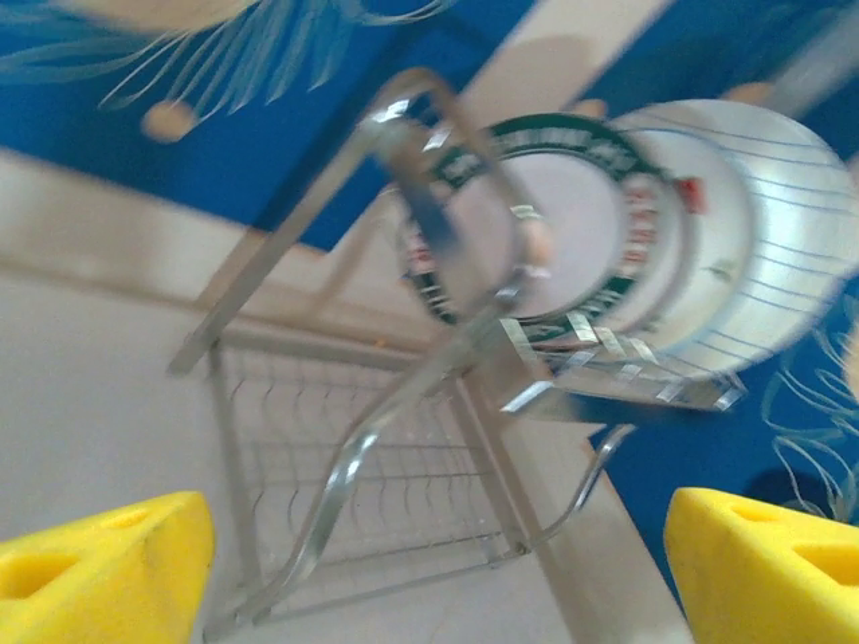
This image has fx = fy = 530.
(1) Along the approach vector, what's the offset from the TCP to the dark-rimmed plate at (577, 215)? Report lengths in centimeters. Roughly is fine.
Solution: 29 centimeters along the approach axis.
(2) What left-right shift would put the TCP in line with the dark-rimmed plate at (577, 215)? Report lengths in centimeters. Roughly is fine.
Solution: It's 10 centimeters to the right.
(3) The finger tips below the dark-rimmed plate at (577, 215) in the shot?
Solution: Yes.
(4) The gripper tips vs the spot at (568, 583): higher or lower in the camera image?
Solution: In the camera image, the gripper tips appear higher than the spot at (568, 583).
